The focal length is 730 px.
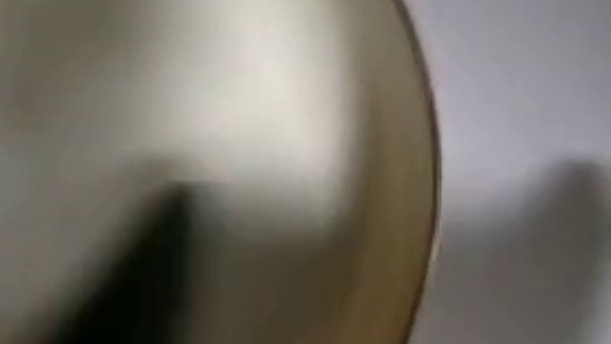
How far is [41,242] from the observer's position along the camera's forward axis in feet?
0.523

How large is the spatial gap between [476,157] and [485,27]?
2.5cm

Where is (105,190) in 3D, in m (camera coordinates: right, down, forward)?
(-0.041, 0.004, 0.158)

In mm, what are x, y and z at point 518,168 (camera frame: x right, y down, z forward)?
(40, -1, 135)

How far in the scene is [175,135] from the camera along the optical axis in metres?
0.155

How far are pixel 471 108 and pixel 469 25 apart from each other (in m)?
0.016

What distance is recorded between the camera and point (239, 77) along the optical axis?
0.152m

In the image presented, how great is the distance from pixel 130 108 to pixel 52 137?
1.8 centimetres

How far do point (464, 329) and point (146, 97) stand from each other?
0.081 metres

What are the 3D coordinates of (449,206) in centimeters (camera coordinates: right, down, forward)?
(2.7, 0.7, 13.7)

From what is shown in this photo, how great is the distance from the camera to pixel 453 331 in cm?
13.3

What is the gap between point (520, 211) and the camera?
0.439ft

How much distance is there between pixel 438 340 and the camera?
0.133 m

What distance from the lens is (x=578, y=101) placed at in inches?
5.31

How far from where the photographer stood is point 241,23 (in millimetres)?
152

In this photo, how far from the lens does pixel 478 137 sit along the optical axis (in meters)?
0.137
